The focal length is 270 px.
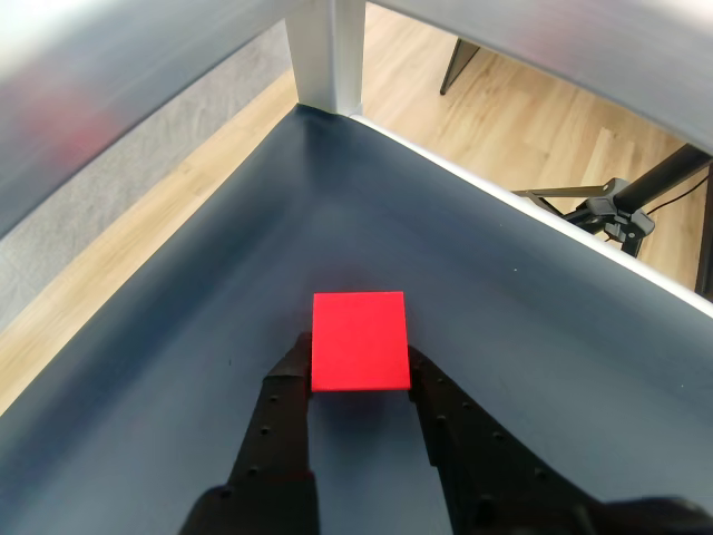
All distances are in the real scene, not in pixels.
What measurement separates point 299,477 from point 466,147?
3.991 feet

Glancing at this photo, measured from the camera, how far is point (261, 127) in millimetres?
1154

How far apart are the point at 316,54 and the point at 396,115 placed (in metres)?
1.130

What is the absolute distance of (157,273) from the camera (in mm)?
121

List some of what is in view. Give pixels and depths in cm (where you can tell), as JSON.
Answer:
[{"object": "red cube", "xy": [357, 340]}, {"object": "tripod", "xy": [618, 205], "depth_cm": 38.3}]

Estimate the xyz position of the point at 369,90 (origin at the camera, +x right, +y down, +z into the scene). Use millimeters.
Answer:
(88, -736, 1140)

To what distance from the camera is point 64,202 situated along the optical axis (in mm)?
916

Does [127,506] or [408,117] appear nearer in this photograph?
[127,506]

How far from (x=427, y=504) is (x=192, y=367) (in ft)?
0.325

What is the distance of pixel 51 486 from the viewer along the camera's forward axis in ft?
0.306

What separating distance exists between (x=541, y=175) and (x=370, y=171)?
1180 millimetres

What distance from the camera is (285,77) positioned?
1260 mm

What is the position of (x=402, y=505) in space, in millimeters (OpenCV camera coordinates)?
(19, 82, 94)

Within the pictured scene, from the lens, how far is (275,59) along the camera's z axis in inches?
47.03

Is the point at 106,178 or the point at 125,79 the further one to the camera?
the point at 106,178

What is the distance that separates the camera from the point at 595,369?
110mm

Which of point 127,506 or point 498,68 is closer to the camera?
point 127,506

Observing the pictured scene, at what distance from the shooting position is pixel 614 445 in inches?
3.97
